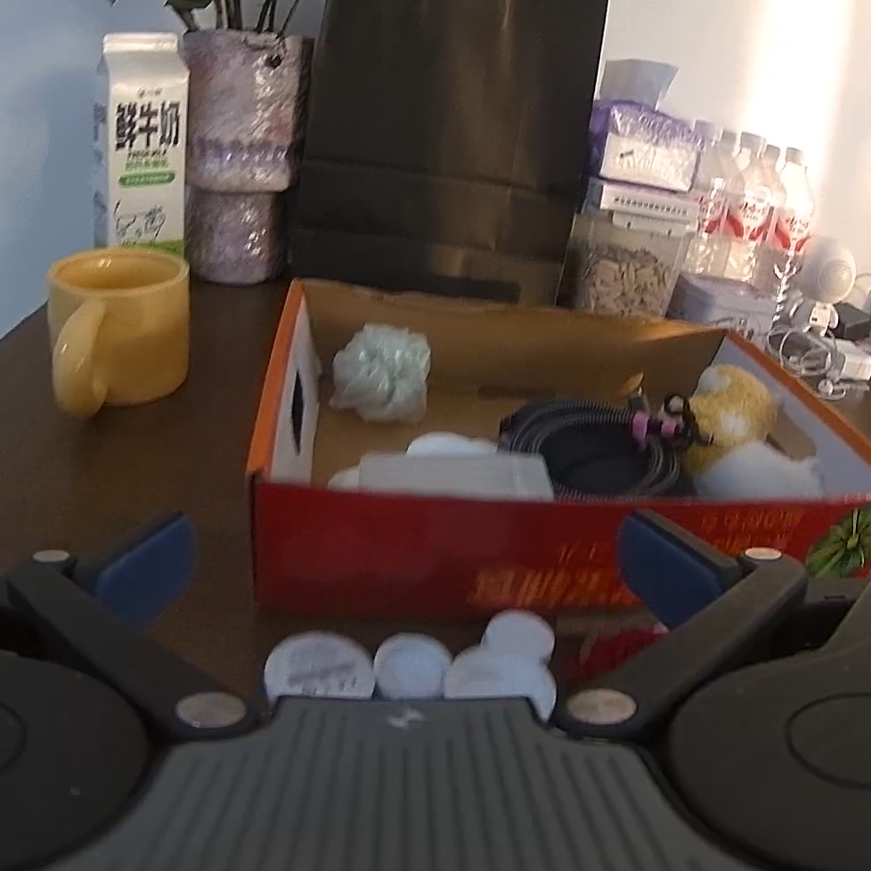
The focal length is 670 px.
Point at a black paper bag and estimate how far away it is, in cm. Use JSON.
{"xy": [449, 133], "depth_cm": 57.6}
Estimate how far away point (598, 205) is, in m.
0.56
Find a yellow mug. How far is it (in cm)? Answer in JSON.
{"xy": [119, 329], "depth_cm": 36.9}
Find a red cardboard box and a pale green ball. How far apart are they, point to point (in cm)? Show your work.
Red cardboard box: pixel (502, 560), depth ≈ 25.0 cm
Pale green ball: pixel (382, 373), depth ≈ 40.0 cm
Difference across the image ≈ 8.6 cm
Depth difference = 40.0 - 25.0 = 15.0 cm
Total distance = sqrt(difference across the image^2 + depth difference^2) = sqrt(8.6^2 + 15.0^2) = 17.3 cm
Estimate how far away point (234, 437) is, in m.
0.38
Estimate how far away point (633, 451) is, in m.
0.35
